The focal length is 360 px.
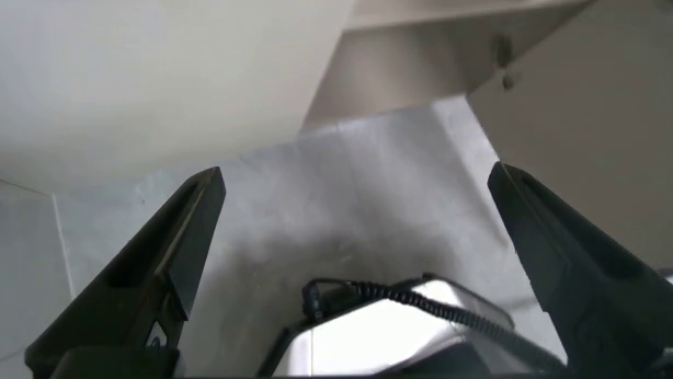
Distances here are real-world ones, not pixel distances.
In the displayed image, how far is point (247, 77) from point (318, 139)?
1.309 ft

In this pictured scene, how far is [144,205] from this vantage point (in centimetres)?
64.7

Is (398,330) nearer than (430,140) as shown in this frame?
Yes

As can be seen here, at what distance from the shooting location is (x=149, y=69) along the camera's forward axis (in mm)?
295

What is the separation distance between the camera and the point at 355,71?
64.5 centimetres

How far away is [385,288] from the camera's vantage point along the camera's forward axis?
0.492m

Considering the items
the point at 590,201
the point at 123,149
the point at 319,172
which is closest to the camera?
the point at 123,149

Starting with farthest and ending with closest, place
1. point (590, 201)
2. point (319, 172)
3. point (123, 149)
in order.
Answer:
1. point (319, 172)
2. point (590, 201)
3. point (123, 149)

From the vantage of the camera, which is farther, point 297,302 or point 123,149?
point 297,302

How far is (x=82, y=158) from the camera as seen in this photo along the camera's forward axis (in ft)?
1.394

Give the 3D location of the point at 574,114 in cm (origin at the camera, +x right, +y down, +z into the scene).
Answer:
(36.2, -11.4, 53.9)

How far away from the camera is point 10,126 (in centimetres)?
30.8

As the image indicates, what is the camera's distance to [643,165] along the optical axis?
1.584 ft

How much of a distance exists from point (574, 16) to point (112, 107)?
584mm

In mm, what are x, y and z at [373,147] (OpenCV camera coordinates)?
(81, -93, 785)

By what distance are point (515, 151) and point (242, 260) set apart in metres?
0.552

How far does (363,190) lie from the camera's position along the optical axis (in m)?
0.764

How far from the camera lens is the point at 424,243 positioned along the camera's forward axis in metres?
0.778

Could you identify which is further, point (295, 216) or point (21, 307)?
point (295, 216)

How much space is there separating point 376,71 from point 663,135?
427mm

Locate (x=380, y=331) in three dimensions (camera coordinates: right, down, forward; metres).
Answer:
(0.060, 0.191, 0.477)

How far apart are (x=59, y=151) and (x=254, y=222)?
358 mm

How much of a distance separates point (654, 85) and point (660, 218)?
0.605 feet
